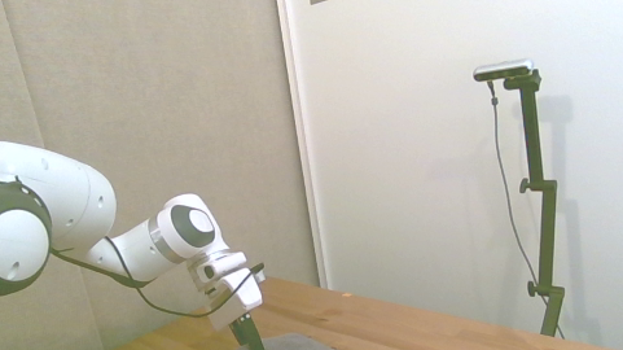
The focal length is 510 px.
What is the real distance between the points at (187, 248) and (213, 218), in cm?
12.6
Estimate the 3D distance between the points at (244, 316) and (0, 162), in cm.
48.1
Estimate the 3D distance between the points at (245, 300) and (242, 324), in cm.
7.7
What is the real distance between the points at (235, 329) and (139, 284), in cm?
19.2
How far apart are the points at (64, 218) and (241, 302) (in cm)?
33.8
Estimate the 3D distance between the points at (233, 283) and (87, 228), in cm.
28.2
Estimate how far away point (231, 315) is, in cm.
93.6
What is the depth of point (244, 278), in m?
0.89
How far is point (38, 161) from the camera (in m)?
0.58
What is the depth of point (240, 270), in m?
0.90
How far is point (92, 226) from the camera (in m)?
0.66
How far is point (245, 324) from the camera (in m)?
0.93
